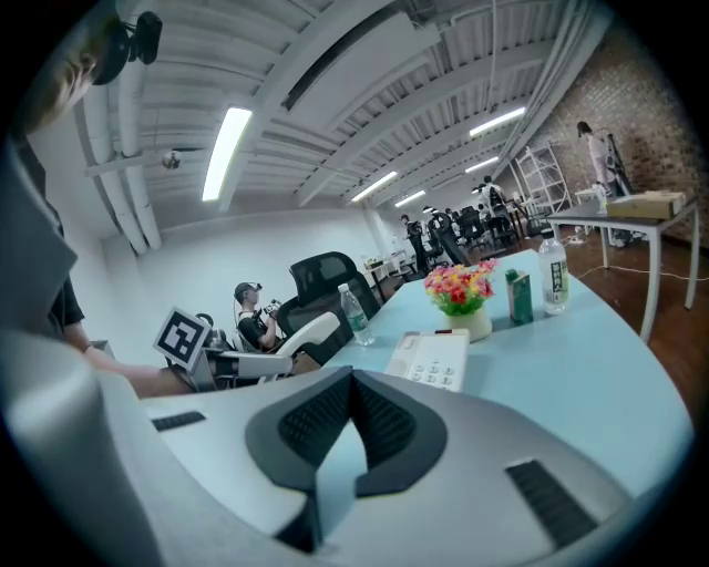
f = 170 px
Is the surface at (372, 270) more in the foreground than the surface at (254, 207)? Answer yes or no.
no
Is it the case that the surface at (440, 270) is closer to the camera than the surface at (246, 371)? Answer yes or no.
no
I'd like the distance from the camera to the surface at (324, 202). (Unit: feet) Just the number.
12.9
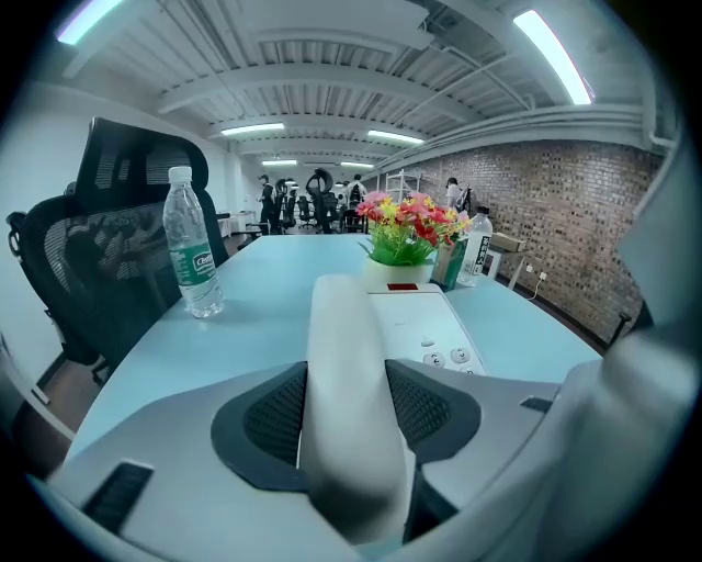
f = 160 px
Is the surface at (276, 333) more in the foreground than the surface at (299, 157)? Answer yes or no.
yes
Is it the case that the surface at (337, 313) is closer to the camera than the surface at (325, 412)? Answer yes or no.
no
I'd like the distance from the camera to the surface at (247, 358). (Unit: feet) Just the number.
0.5
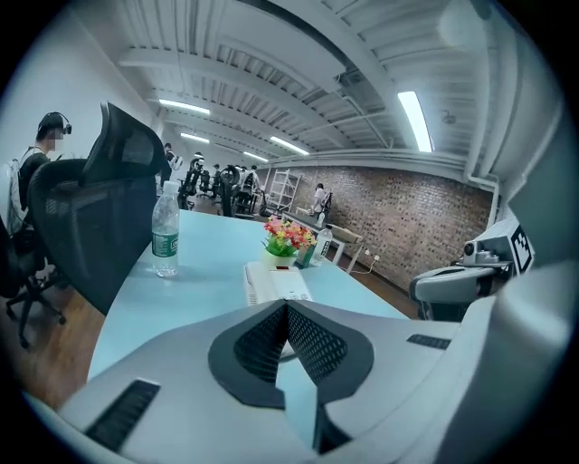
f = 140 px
Is the surface at (272, 318) more in the foreground than the surface at (217, 259)? Answer yes or no.
yes
Is it the case that the surface at (333, 148) is closer to the camera than the surface at (347, 107)? Answer yes or no.
no
I'd like the distance from the camera to the surface at (357, 135). (Unit: feet) Just the number.
9.0
